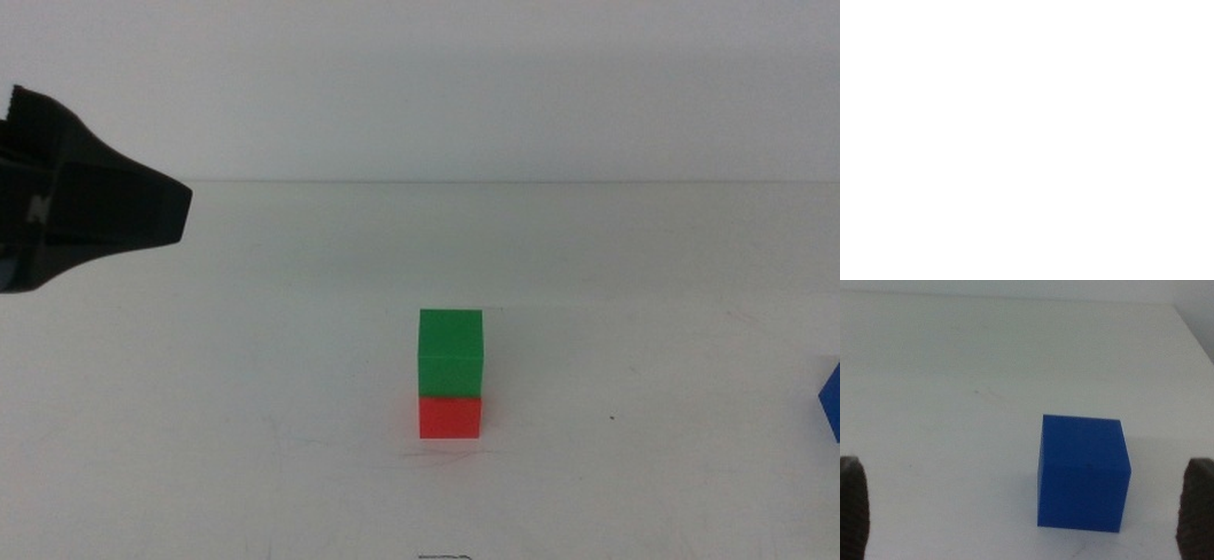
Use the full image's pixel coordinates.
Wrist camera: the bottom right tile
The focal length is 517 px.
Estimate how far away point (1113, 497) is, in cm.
29.6
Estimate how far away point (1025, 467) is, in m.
0.364
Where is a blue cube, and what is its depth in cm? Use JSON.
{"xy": [1082, 472], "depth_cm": 28.8}
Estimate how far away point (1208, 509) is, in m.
0.105
